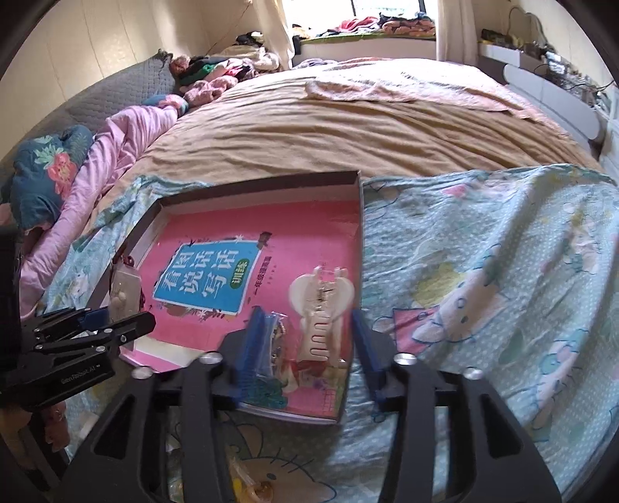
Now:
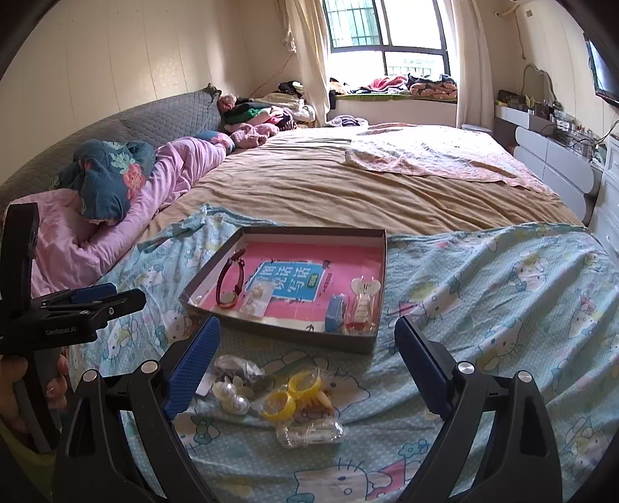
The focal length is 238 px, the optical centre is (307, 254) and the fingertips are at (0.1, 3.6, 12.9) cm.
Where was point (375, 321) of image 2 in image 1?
[345, 357]
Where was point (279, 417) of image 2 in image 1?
out of view
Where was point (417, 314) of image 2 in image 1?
[430, 341]
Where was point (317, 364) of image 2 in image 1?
[245, 437]
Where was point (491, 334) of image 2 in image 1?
[550, 361]
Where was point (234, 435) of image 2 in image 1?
out of view
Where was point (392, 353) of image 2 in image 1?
[378, 421]
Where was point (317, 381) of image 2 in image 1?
[237, 478]
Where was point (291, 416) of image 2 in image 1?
out of view
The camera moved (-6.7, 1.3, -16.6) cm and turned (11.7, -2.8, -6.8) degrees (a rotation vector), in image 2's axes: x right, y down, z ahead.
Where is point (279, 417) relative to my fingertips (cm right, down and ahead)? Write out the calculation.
Same point in image 1: out of view, so can't triangulate
Estimated depth ≈ 19.2 cm
Right of the camera ≈ -2.7 cm
Down from the camera ≈ 15.9 cm
From the fingertips = (right, down, depth) - fingertips = (-2.7, 15.9, 19.2) - (0.1, 3.6, 12.9) = (-2.8, 12.3, 6.3) cm
Would closing now pinch that exact spot? no
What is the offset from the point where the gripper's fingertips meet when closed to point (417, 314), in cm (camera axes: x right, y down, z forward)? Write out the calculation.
Same point in image 1: (430, 341)
Lens distortion: noticeable, but triangulation still works here
With the camera's turn undone = (430, 341) rotated by (-11.7, 2.8, 6.8) degrees = (444, 422)
Shift in y = 422 - 314 = 108 px
Pixels from centre = 422 - 254 = 168 px
Depth = (focal length * move down - pixels from centre * move ahead) / shift = (238 * 1.3 - 168 * (-16.6)) / 108 = (309.4 - (-2788.8)) / 108 = 3098.2 / 108 = 28.7 cm
Right of the camera ≈ 14.7 cm
Down from the camera ≈ 8.0 cm
From the fingertips = (right, down, depth) - fingertips = (14.7, 8.0, 28.7) - (0.1, 3.6, 12.9) = (14.6, 4.4, 15.8) cm
Would closing now pinch that exact spot? no
